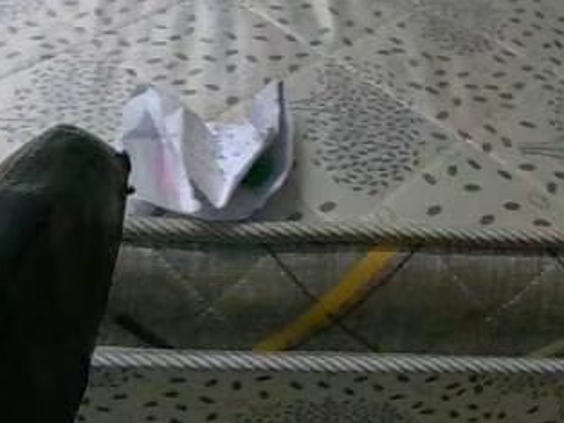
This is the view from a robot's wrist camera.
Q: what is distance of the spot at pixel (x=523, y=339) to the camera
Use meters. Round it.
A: That's 0.37 meters.
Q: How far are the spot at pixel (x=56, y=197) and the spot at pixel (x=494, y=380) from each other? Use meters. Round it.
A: Just about 0.34 meters.
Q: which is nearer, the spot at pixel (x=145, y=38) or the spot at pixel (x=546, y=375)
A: I'd say the spot at pixel (x=546, y=375).
